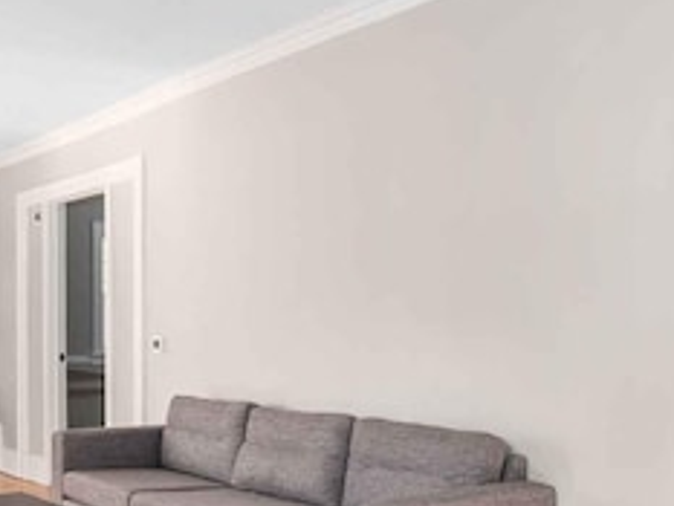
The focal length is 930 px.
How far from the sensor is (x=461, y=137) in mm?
3765

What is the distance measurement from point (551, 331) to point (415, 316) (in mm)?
600

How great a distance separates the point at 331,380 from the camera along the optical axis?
4.23 m

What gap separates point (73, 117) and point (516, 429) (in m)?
3.54

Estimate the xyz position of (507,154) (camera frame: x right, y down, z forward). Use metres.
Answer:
(0.58, -0.35, 3.62)

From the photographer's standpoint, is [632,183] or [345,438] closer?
[632,183]

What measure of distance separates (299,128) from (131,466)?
1.86 m

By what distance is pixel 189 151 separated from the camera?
16.7ft

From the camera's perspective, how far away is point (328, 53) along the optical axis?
4310 millimetres

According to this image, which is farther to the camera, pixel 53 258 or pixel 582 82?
pixel 53 258

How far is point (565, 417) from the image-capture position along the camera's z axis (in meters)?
3.41

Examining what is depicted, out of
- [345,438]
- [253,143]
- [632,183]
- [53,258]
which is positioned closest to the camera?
[632,183]

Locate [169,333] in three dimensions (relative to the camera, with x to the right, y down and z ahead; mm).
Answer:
(-950, 459, 5180)

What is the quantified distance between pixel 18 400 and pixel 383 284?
367cm

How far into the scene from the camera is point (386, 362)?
3995 mm

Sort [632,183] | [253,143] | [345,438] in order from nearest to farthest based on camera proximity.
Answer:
1. [632,183]
2. [345,438]
3. [253,143]

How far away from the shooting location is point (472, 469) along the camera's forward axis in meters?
3.39

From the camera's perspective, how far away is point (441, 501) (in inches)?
118

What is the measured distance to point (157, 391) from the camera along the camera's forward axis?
5.25 m

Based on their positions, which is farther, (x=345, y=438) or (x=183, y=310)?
(x=183, y=310)

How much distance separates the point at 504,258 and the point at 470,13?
947 mm

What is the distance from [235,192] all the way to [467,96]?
143cm

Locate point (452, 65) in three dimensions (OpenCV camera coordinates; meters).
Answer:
(0.41, -0.72, 3.81)
